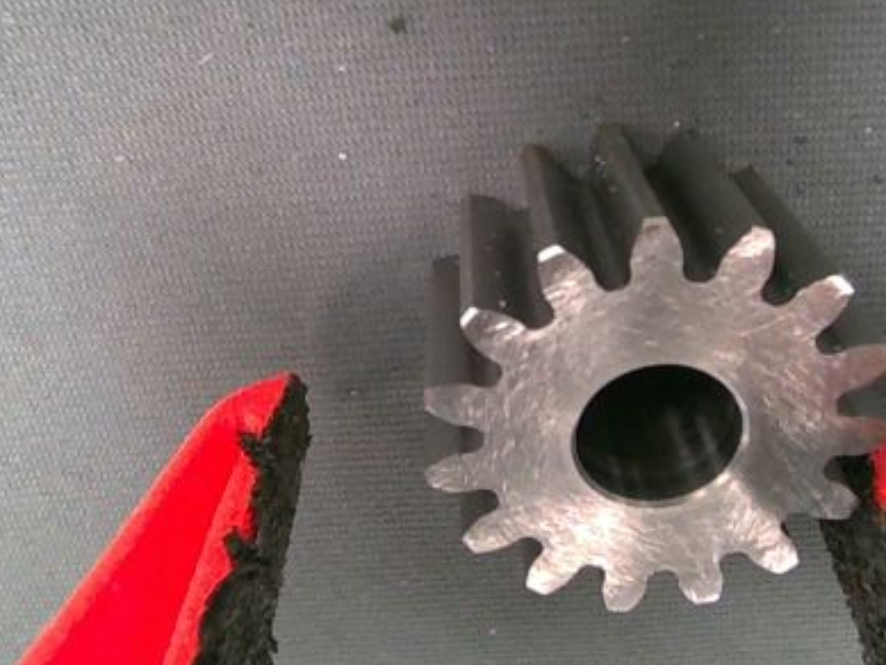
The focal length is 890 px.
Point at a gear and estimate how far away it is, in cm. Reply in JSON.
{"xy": [659, 420], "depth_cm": 8.6}
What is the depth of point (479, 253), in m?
0.083
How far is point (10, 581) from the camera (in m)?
0.113
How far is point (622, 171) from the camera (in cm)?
8.1
